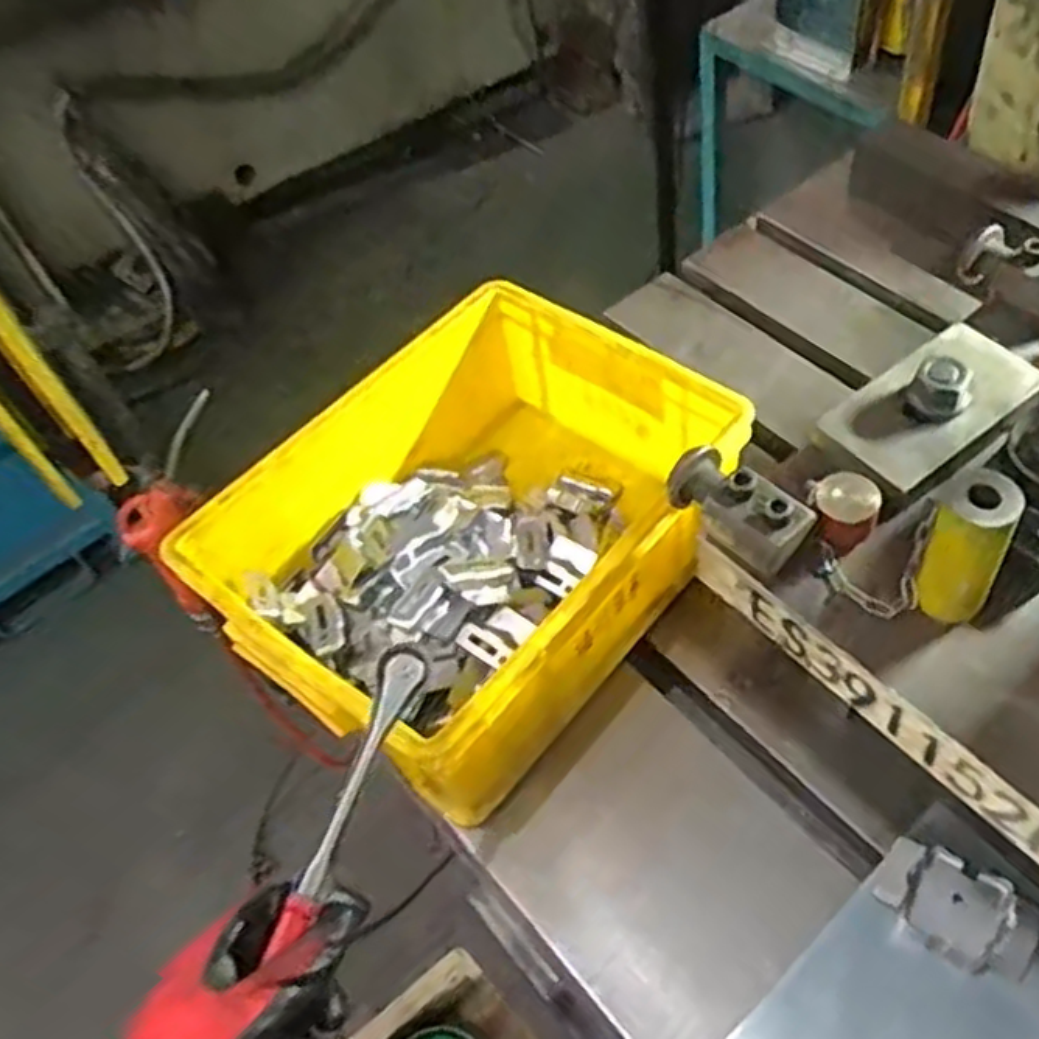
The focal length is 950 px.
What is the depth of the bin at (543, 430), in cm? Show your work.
Edge pixels: (634, 339), (313, 718)
Real size ≈ 36.2 cm
Apparent size = √((634 − 313)² + (718 − 339)²) = 497 px
Distance from the camera = focal length × real size / apparent size = 950 × 36.2 / 497 = 69.2 cm
